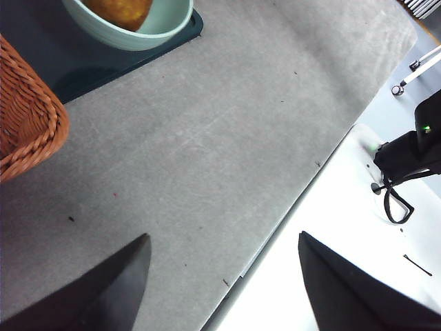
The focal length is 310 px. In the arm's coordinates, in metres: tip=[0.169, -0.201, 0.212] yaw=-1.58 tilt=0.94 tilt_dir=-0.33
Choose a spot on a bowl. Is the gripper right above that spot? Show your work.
Bowl: at (138, 42)
Spot straight below the gripper: (143, 300)
Offset right in the picture ≈ -0.046 m
Offset up in the picture ≈ 0.208 m
Picture right, in the arm's axes = (cos(yaw), sin(yaw)) = (cos(-1.58), sin(-1.58)) = (-0.009, -1.000)
Picture up, in the arm's axes = (-sin(yaw), cos(yaw)) = (1.000, -0.009)
Move = offset right · picture right + offset up · picture up = -0.046 · (-0.009, -1.000) + 0.208 · (1.000, -0.009) = (0.208, 0.044) m
New position = tip + move = (0.169, -0.201) + (0.208, 0.044) = (0.377, -0.157) m
Length of the move = √(0.208² + 0.044²) = 0.213 m
Lined up (within 0.02 m)? 0.213 ≥ 0.02, so no
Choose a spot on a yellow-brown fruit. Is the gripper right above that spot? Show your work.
Yellow-brown fruit: at (121, 10)
Spot straight below the gripper: (143, 300)
Offset right in the picture ≈ -0.066 m
Offset up in the picture ≈ 0.246 m
Picture right, in the arm's axes = (cos(yaw), sin(yaw)) = (cos(-1.58), sin(-1.58)) = (-0.009, -1.000)
Picture up, in the arm's axes = (-sin(yaw), cos(yaw)) = (1.000, -0.009)
Move = offset right · picture right + offset up · picture up = -0.066 · (-0.009, -1.000) + 0.246 · (1.000, -0.009) = (0.247, 0.064) m
New position = tip + move = (0.169, -0.201) + (0.247, 0.064) = (0.416, -0.137) m
Length of the move = √(0.247² + 0.064²) = 0.255 m
Lined up (within 0.02 m)? 0.255 ≥ 0.02, so no
